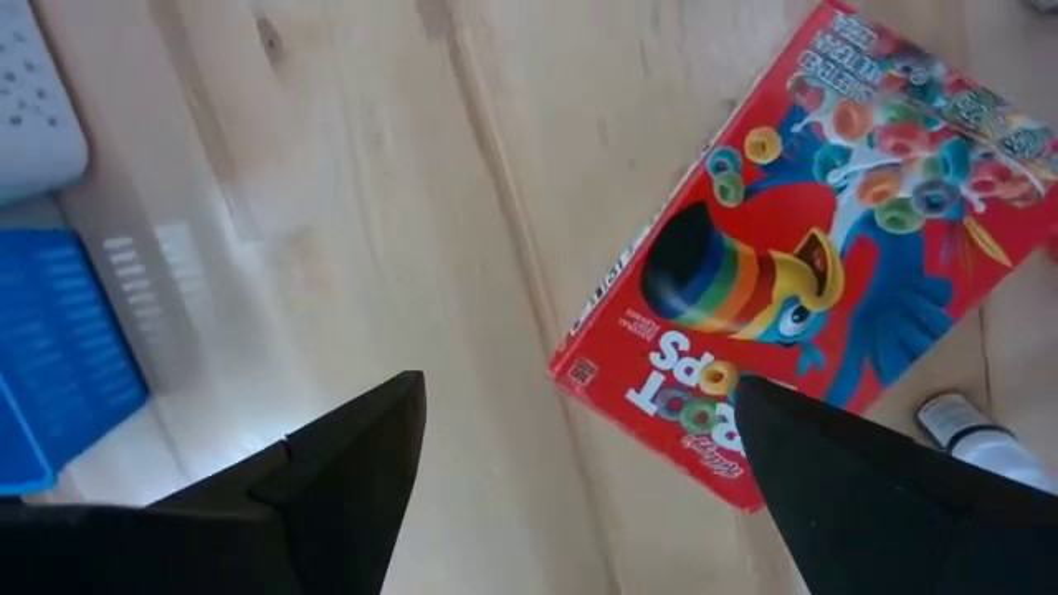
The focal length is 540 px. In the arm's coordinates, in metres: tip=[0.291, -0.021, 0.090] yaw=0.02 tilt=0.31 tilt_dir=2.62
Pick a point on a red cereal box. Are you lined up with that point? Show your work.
Red cereal box: at (810, 323)
Spot straight below the gripper: (612, 341)
Gap right in the image ≈ 0.050 m
Gap up in the image ≈ 0.008 m
Image right, in the arm's axes = (cos(yaw), sin(yaw)) = (cos(0.02), sin(0.02)) = (1.000, 0.020)
Image up, in the arm's axes = (-sin(yaw), cos(yaw)) = (-0.020, 1.000)
Move = gap right × image right + gap up × image up = 0.050 × (1.000, 0.020) + 0.008 × (-0.020, 1.000) = (0.050, 0.009) m
Target = tip + move = (0.291, -0.021) + (0.050, 0.009) = (0.341, -0.012) m
Length of the move = √(0.050² + 0.009²) = 0.051 m
Lined up (within 0.02 m)? 0.051 ≥ 0.02, so no
